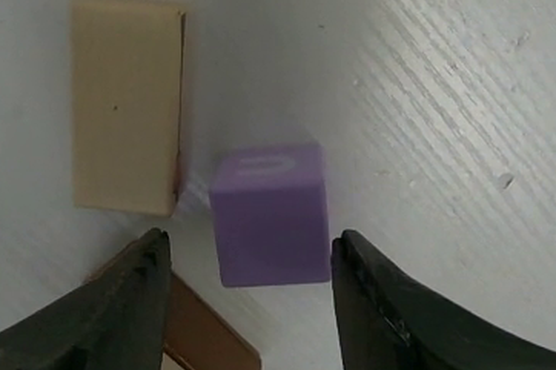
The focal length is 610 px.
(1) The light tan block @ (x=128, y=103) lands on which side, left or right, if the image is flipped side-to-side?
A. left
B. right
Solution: B
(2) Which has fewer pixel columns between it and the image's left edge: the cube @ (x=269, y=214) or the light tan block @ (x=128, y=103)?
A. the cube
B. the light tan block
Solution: B
